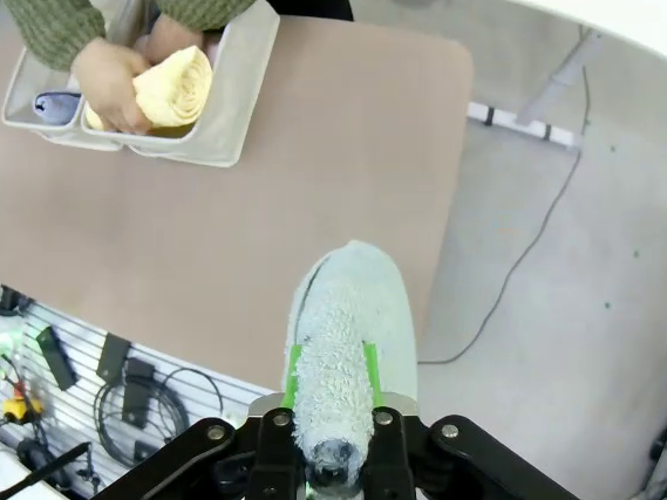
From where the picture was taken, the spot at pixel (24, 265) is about 70.5 cm away.
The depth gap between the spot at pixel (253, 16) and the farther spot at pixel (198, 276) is 9.5 cm.
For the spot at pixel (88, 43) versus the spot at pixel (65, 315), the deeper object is the spot at pixel (65, 315).
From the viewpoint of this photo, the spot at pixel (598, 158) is 141.2 cm away.
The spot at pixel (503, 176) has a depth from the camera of 146.9 cm.
